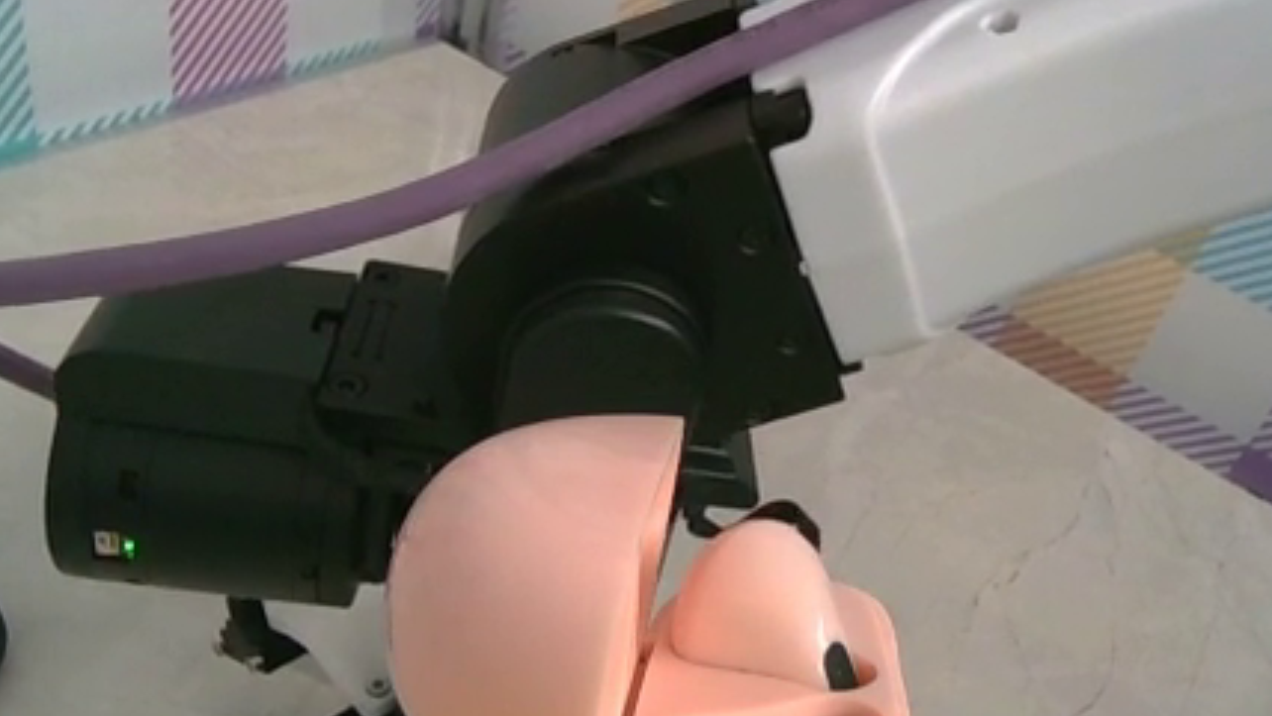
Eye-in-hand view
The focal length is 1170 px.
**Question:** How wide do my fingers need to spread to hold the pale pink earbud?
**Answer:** 1.2 cm

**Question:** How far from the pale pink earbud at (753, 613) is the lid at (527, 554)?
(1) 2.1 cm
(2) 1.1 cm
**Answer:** (1)

